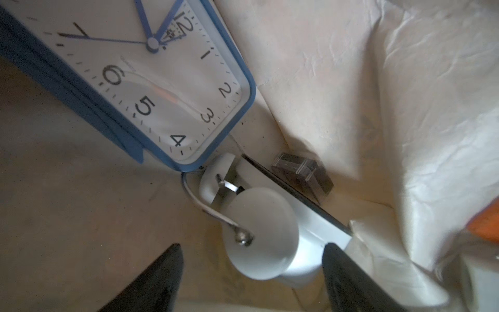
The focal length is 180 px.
Prompt: The alarm clock @ (143, 63) closer than 7 centimetres to the fingertips?
Response: No

